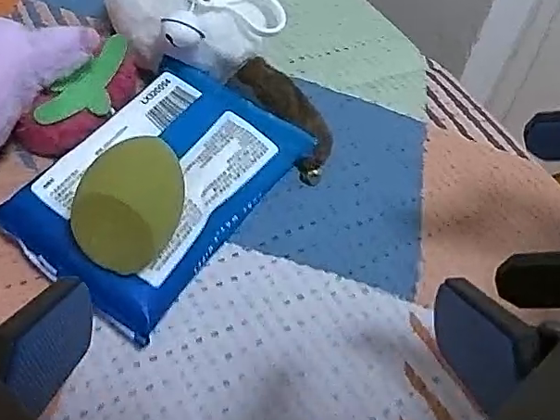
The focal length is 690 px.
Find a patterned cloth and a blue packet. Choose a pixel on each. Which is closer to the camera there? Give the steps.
Patterned cloth: pixel (297, 360), depth ≈ 25.4 cm
Blue packet: pixel (236, 151), depth ≈ 29.6 cm
Compare the depths: 25.4 < 29.6
Closer: patterned cloth
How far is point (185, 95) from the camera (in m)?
0.313
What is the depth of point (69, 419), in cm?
22.0
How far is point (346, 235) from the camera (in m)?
0.304
